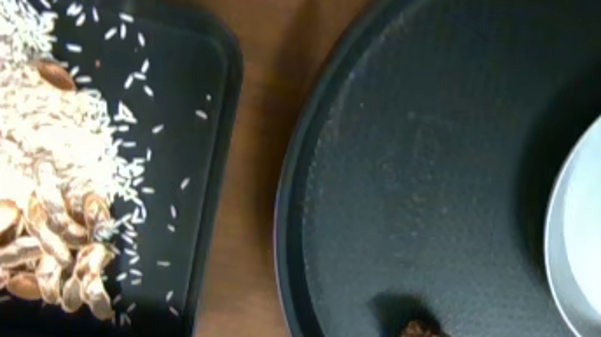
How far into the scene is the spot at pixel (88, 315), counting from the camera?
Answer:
Roughly 32 centimeters.
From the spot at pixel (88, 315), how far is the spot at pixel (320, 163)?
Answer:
Straight line: 15 centimeters.
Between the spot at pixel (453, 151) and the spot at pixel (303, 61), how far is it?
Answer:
My estimate is 10 centimeters.
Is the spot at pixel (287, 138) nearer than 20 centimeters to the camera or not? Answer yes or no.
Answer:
No.
